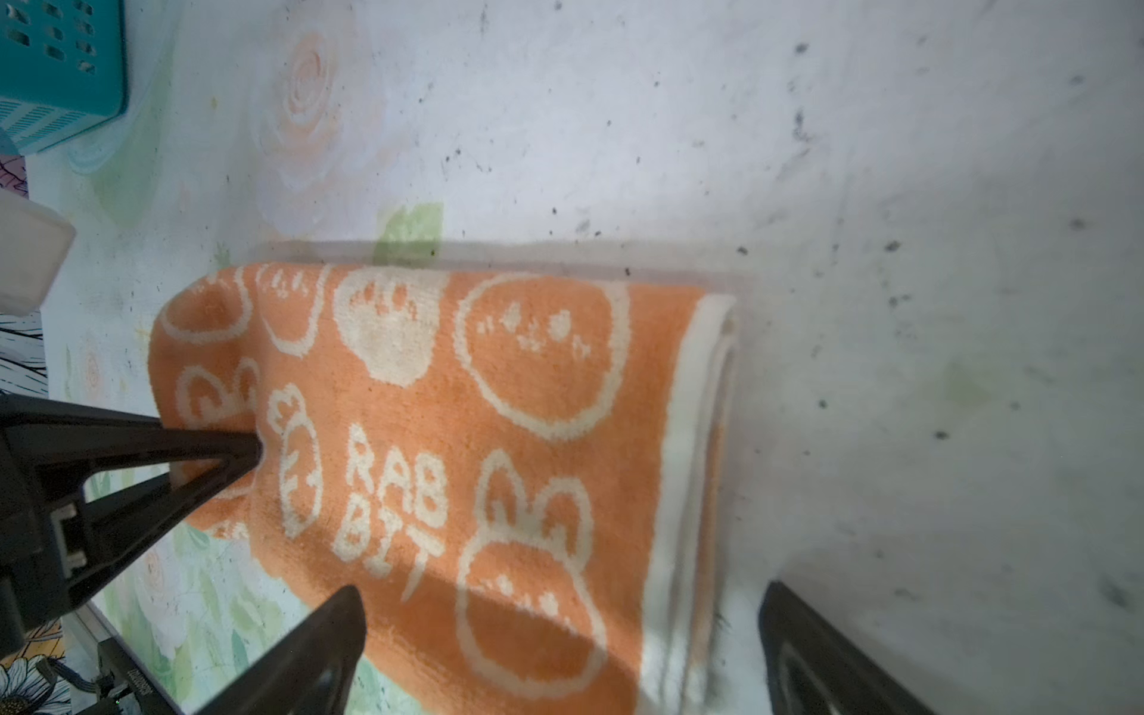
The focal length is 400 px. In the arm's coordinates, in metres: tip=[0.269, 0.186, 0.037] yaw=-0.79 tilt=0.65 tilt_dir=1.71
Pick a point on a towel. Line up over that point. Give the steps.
Towel: at (486, 420)
Spot straight below the gripper: (587, 574)
Error right in the image ≈ -0.031 m
Error up in the image ≈ 0.037 m
Image right, in the arm's axes = (cos(yaw), sin(yaw)) = (cos(-0.79), sin(-0.79)) = (0.704, -0.710)
Image up, in the arm's axes = (-sin(yaw), cos(yaw)) = (0.710, 0.704)
Move = error right × image right + error up × image up = -0.031 × (0.704, -0.710) + 0.037 × (0.710, 0.704) = (0.004, 0.048) m
New position = tip + move = (0.269, 0.186) + (0.004, 0.048) = (0.273, 0.234) m
Length of the move = √(0.004² + 0.048²) = 0.048 m
Lined up already (within 0.02 m)? 0.048 ≥ 0.02, so no
